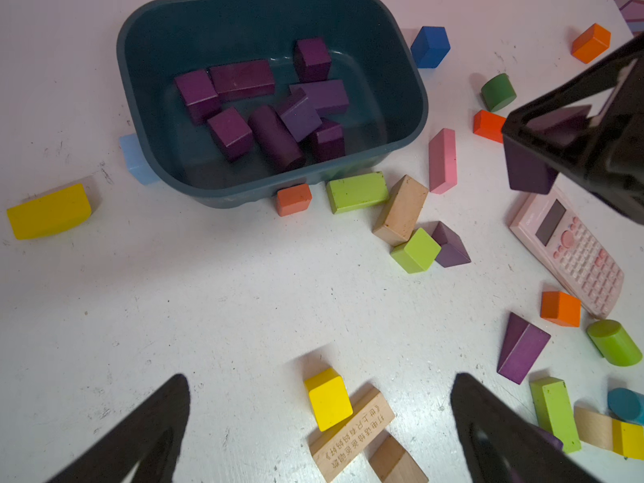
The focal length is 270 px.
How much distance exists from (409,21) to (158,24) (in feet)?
0.979

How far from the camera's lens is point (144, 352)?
218mm

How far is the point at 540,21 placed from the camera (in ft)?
1.329

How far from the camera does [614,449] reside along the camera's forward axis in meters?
0.282

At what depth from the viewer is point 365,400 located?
239 mm

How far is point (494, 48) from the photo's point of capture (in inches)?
14.68

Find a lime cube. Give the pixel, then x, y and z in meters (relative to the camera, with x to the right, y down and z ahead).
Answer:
(415, 250), at (0.087, 0.008, 0.256)

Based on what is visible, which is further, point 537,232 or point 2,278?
point 537,232

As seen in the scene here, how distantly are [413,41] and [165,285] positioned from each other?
1.271ft

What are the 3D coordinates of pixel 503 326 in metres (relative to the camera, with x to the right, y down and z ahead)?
(0.194, 0.085, 0.293)

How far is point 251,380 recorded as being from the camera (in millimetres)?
232

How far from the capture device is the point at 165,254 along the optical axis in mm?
235

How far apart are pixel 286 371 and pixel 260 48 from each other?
295 millimetres

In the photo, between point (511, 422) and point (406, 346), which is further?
point (406, 346)

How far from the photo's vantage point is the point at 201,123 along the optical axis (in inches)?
10.25

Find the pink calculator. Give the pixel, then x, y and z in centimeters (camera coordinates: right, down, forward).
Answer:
(572, 255), at (28.7, 1.5, 31.3)

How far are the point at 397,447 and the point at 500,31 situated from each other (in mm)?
504

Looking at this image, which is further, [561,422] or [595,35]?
[595,35]

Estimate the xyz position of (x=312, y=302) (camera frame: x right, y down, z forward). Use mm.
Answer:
(-9, 54, 255)
